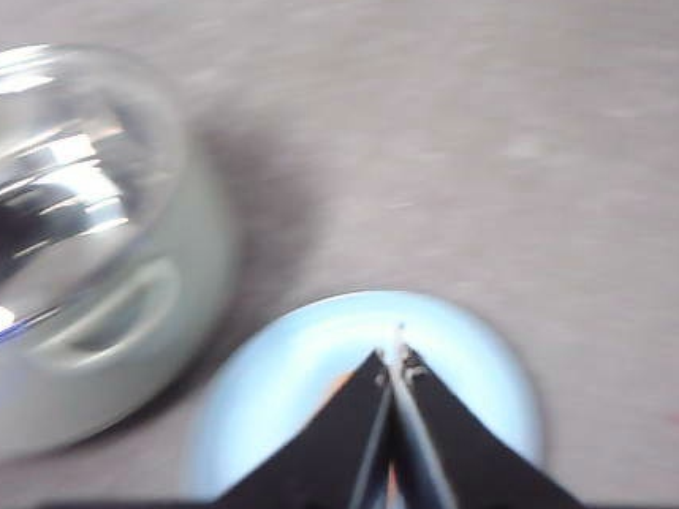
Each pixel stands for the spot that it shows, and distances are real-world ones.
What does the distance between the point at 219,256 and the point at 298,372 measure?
0.09m

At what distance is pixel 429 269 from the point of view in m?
0.51

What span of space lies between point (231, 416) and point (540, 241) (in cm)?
24.5

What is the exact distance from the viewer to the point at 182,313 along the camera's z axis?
1.430 ft

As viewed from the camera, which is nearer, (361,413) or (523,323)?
(361,413)

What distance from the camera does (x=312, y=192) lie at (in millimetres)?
570

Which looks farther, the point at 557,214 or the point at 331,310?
the point at 557,214

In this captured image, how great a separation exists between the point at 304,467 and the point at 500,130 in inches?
20.60

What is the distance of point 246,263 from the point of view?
541 millimetres

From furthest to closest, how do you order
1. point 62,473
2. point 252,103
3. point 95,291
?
point 252,103, point 62,473, point 95,291

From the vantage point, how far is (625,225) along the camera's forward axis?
1.645 feet

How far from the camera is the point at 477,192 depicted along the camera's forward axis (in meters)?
0.54

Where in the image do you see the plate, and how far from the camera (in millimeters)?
[493,375], 441 millimeters

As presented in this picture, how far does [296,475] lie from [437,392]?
0.03 m

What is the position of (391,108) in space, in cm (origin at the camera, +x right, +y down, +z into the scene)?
(4.5, -12.7, 61.2)

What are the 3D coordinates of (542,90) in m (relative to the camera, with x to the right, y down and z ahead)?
(0.172, -0.140, 0.593)

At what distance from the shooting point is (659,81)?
1.893ft

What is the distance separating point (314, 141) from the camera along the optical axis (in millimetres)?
603
